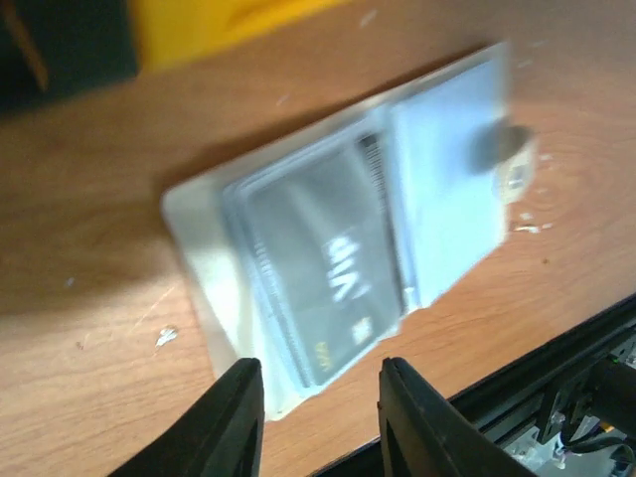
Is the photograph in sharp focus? No, the photograph is somewhat blurry.
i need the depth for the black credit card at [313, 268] The camera is 13.5 centimeters from the black credit card at [313, 268].
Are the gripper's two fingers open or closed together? The gripper's fingers are open, with a gap between them.
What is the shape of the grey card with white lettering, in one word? Rectangular
